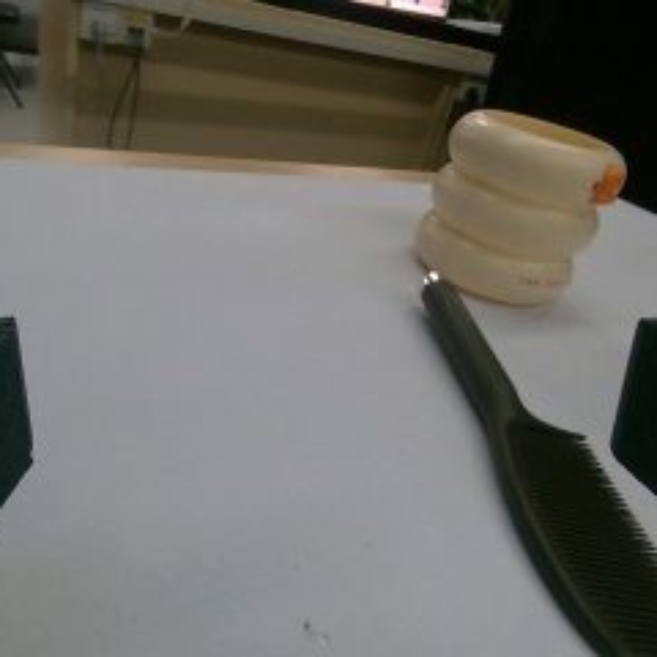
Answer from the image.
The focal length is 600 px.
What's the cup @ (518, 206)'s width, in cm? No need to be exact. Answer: 10 cm.
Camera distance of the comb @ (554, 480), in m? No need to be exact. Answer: 0.23 m.
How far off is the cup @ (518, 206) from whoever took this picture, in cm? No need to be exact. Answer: 34 cm.
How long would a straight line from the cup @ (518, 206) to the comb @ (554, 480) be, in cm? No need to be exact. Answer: 18 cm.
